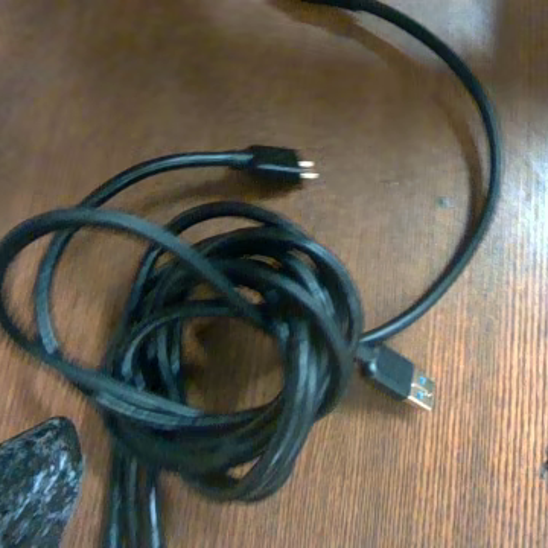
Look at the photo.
Using column numbers that increase to the right, is the column of the USB plug at pixel (391, 372) the smaller number compared with the small plug at pixel (276, 165)?
Answer:
no
If paper is unrolled rightward across the image from beyond both, which of the USB plug at pixel (391, 372) or the small plug at pixel (276, 165) vanishes under it second?
Answer:
the USB plug
